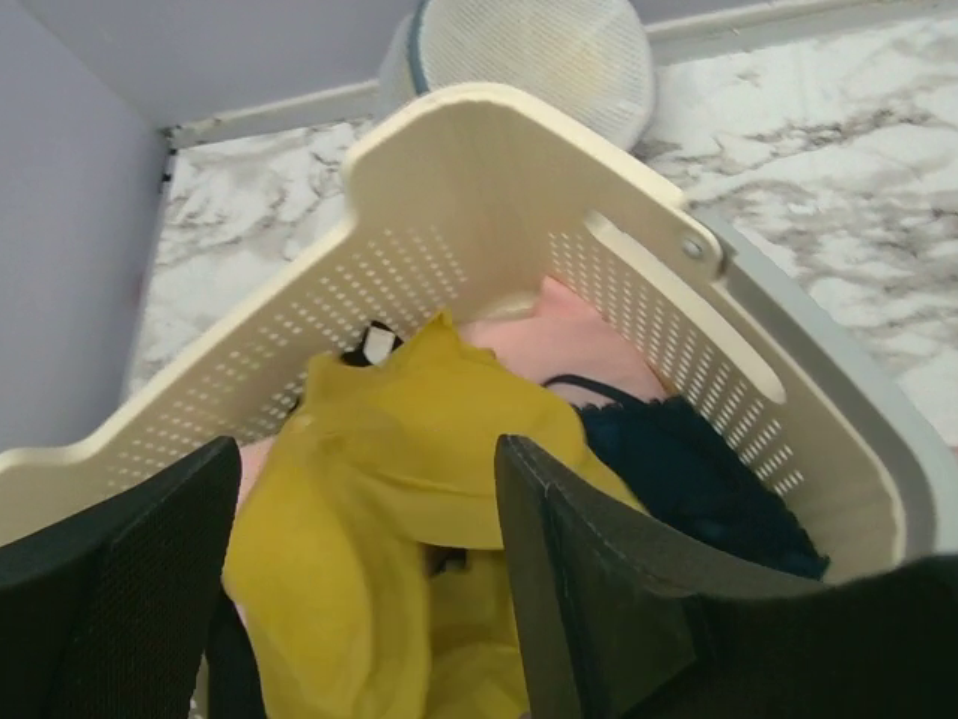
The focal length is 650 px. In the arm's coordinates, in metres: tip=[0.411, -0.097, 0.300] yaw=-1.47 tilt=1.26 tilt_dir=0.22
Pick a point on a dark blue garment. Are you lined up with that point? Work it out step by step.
Dark blue garment: at (654, 441)
Spot straight below the gripper: (476, 514)
Gap right in the image ≈ 0.073 m
Gap up in the image ≈ 0.047 m
Image right, in the arm's axes = (cos(yaw), sin(yaw)) = (cos(-1.47), sin(-1.47)) = (0.101, -0.995)
Image up, in the arm's axes = (-sin(yaw), cos(yaw)) = (0.995, 0.101)
Move = gap right * image right + gap up * image up = 0.073 * (0.101, -0.995) + 0.047 * (0.995, 0.101) = (0.054, -0.068) m
Goal = tip + move = (0.411, -0.097) + (0.054, -0.068) = (0.465, -0.165) m
Distance to move = sqrt(0.054^2 + (-0.068)^2) = 0.087 m
Lined up (within 0.02 m)? 0.087 >= 0.02, so no
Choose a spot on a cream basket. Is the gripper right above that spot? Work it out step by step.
Cream basket: at (500, 201)
Spot straight below the gripper: (476, 514)
Gap right in the image ≈ 0.013 m
Gap up in the image ≈ 0.159 m
Image right, in the arm's axes = (cos(yaw), sin(yaw)) = (cos(-1.47), sin(-1.47)) = (0.101, -0.995)
Image up, in the arm's axes = (-sin(yaw), cos(yaw)) = (0.995, 0.101)
Move = gap right * image right + gap up * image up = 0.013 * (0.101, -0.995) + 0.159 * (0.995, 0.101) = (0.160, 0.003) m
Goal = tip + move = (0.411, -0.097) + (0.160, 0.003) = (0.571, -0.094) m
Distance to move = sqrt(0.160^2 + 0.003^2) = 0.160 m
Lined up (within 0.02 m)? 0.160 >= 0.02, so no
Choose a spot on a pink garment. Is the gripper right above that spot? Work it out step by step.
Pink garment: at (553, 343)
Spot straight below the gripper: (476, 514)
Gap right in the image ≈ 0.026 m
Gap up in the image ≈ 0.109 m
Image right, in the arm's axes = (cos(yaw), sin(yaw)) = (cos(-1.47), sin(-1.47)) = (0.101, -0.995)
Image up, in the arm's axes = (-sin(yaw), cos(yaw)) = (0.995, 0.101)
Move = gap right * image right + gap up * image up = 0.026 * (0.101, -0.995) + 0.109 * (0.995, 0.101) = (0.111, -0.015) m
Goal = tip + move = (0.411, -0.097) + (0.111, -0.015) = (0.522, -0.112) m
Distance to move = sqrt(0.111^2 + (-0.015)^2) = 0.112 m
Lined up (within 0.02 m)? 0.112 >= 0.02, so no
